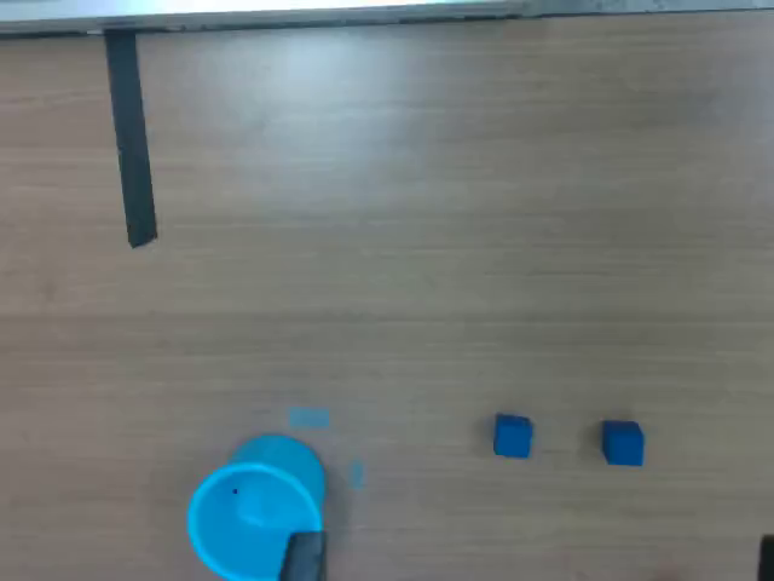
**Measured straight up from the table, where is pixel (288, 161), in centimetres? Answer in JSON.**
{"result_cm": 0.0}

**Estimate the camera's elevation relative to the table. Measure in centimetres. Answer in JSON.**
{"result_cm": 55.7}

